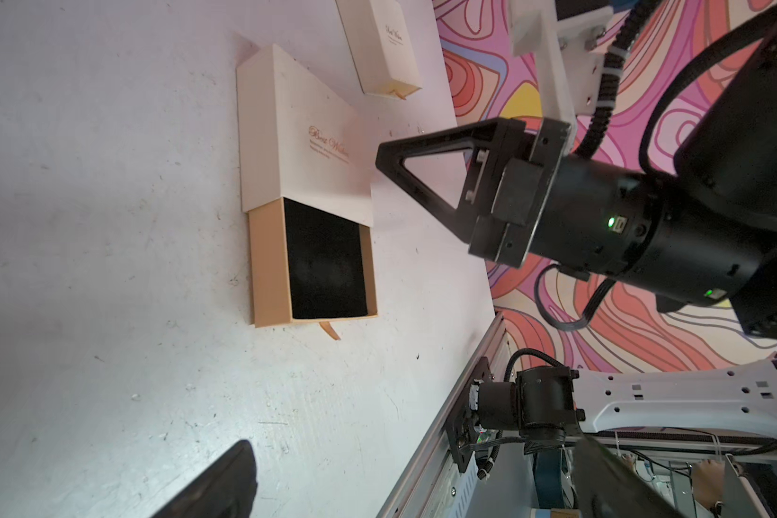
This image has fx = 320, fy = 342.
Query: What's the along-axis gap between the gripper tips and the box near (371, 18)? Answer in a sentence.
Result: Depth-wise, along the approach, the box near (371, 18) lies in front of the fingers by 32.8cm.
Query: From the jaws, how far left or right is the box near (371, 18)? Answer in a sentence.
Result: The left/right displacement of the box near (371, 18) relative to the tool tip is 3.8cm left.
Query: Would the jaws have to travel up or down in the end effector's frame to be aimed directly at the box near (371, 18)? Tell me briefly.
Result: Move up.
